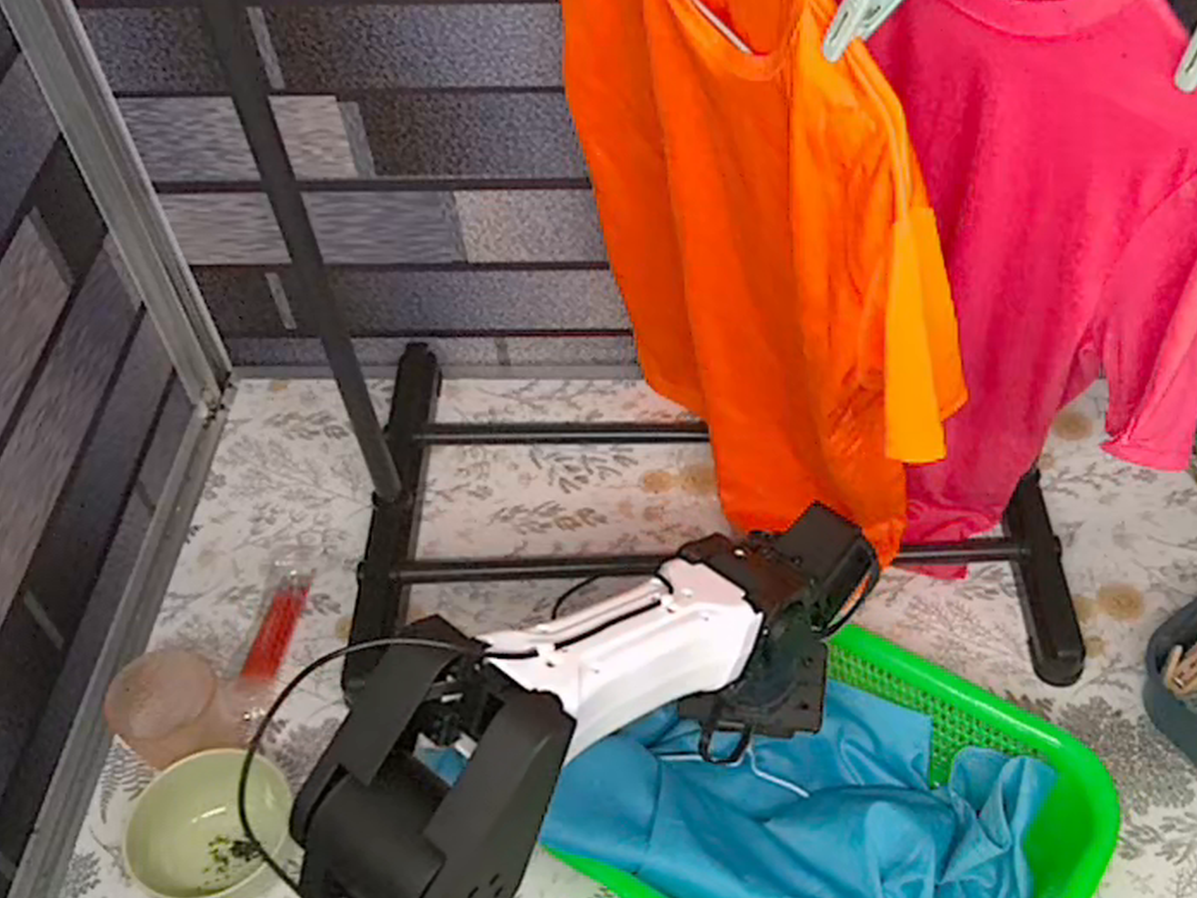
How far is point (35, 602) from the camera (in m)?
0.976
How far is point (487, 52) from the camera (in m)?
1.012
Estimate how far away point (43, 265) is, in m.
0.996
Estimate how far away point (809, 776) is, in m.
0.939
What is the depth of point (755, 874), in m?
0.852
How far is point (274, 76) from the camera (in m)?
1.025
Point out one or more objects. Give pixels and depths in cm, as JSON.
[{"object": "black clothes rack", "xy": [1034, 499], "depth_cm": 111.3}]
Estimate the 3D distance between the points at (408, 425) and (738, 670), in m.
0.571
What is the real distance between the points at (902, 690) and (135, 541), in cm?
73.0
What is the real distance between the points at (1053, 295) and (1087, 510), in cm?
35.0
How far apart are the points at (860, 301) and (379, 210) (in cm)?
58.1
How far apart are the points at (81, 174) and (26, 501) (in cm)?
29.0
